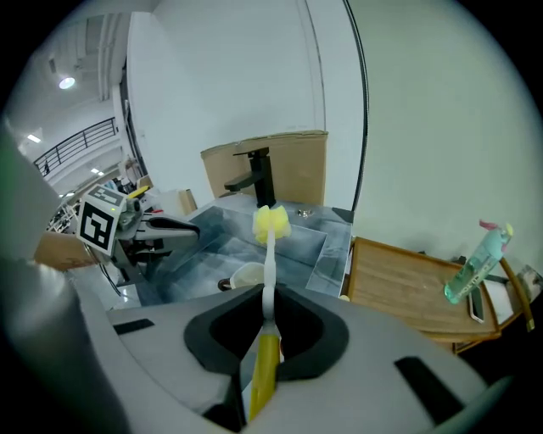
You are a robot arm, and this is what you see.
The spot at pixel (189,276) and the cup at pixel (246,276): which is further from the camera?
[A] the cup at pixel (246,276) [B] the spot at pixel (189,276)
B
What depth does the camera see the spot at pixel (293,275) at?
[A] 4.7 inches [B] 2.8 inches [C] 7.8 inches [D] 13.2 inches
D
Estimate the camera's range to the spot at pixel (236,191).
[A] 19.0 inches [B] 10.3 inches
B
Could you check if the spot at pixel (268,102) is closer to the camera than 6 inches?
[A] No [B] Yes
A
Which lies at the greater depth: the spot at pixel (352,151) or the spot at pixel (241,147)?
[A] the spot at pixel (352,151) [B] the spot at pixel (241,147)
B
The spot at pixel (254,145) is how far from the camera?
[A] 44.7 inches [B] 9.4 inches [C] 15.8 inches [D] 26.6 inches
C
